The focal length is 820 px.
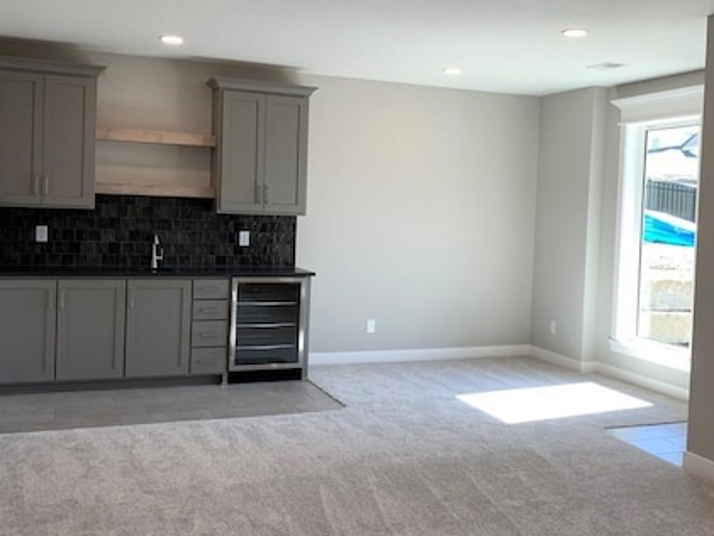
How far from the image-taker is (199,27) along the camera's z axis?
209 inches

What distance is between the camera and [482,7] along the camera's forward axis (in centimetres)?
439

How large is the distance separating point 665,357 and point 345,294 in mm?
2724

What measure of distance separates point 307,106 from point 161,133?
116 centimetres

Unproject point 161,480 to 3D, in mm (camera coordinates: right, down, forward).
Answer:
(-953, 1044, 4145)

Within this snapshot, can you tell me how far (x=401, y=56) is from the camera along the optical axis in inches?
236

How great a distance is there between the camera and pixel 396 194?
737 cm

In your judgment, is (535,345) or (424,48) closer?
(424,48)

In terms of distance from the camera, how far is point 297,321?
659 centimetres

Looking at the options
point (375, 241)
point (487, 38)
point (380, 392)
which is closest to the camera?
point (487, 38)

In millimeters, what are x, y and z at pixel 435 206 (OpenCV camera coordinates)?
(718, -568, 7520)

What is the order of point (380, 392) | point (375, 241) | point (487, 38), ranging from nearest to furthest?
1. point (487, 38)
2. point (380, 392)
3. point (375, 241)

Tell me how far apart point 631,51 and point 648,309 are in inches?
90.5

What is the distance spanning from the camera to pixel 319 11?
4.67m

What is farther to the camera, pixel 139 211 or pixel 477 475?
pixel 139 211

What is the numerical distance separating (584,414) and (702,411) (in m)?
1.29

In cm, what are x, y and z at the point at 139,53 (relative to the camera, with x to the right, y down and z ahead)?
(-167, -166, 644)

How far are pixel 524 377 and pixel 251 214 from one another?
2620mm

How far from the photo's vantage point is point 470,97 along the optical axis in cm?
754

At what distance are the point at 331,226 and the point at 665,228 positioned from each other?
9.16 feet

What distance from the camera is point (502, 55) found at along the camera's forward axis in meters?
5.71

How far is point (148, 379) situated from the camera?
20.5 feet

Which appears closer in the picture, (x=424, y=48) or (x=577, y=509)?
(x=577, y=509)
